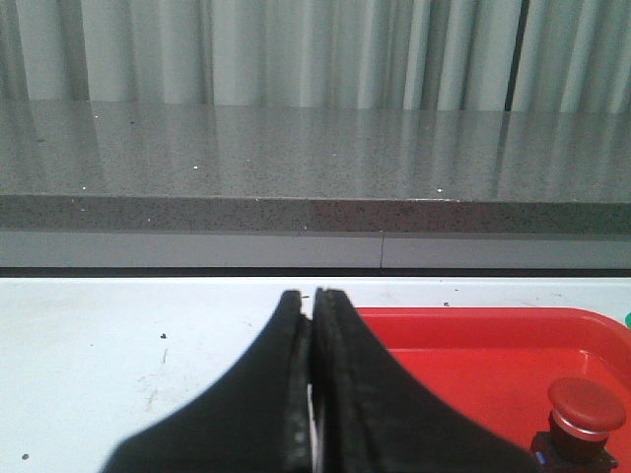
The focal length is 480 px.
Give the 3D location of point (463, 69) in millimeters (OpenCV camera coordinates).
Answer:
(306, -301, 1009)

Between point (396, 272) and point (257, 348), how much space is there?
484 millimetres

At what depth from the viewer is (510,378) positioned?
1.283ft

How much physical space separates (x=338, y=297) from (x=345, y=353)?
0.03 metres

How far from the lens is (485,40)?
981 mm

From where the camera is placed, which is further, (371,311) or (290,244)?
(290,244)

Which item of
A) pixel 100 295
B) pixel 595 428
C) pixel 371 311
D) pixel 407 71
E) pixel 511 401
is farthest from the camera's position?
pixel 407 71

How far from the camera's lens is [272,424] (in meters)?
0.06

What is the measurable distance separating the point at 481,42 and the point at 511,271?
602 mm

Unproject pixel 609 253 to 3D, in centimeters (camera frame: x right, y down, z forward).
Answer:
(33.5, 4.5, 55.7)

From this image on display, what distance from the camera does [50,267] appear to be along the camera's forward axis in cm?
54.2

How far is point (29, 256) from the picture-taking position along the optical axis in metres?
0.54

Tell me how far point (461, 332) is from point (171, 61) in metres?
0.82

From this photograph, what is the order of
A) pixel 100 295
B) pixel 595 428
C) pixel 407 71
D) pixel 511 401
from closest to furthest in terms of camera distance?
pixel 595 428
pixel 511 401
pixel 100 295
pixel 407 71

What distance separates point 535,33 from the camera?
968mm

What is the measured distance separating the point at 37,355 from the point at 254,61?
72.6 cm

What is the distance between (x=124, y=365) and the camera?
1.312 ft

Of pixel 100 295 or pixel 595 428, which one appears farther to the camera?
pixel 100 295

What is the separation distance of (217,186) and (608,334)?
1.318ft

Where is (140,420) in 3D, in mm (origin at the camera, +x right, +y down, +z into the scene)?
(-124, 146, 345)

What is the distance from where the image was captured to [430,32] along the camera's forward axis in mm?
970

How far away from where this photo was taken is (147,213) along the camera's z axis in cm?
51.3
